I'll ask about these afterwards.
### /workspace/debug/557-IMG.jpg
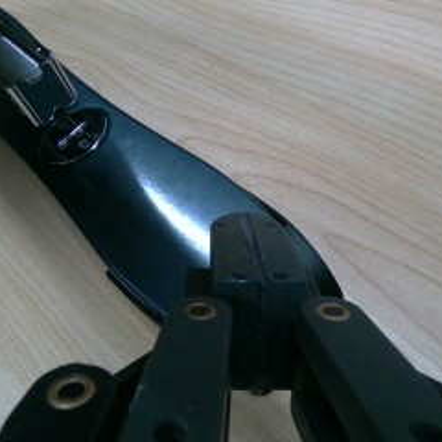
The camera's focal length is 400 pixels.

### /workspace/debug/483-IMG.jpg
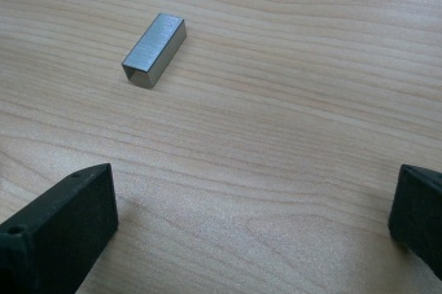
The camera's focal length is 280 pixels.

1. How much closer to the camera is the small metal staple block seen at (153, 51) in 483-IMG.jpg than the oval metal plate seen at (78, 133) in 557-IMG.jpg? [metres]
0.028 m
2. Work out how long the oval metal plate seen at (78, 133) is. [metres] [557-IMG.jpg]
0.027 m
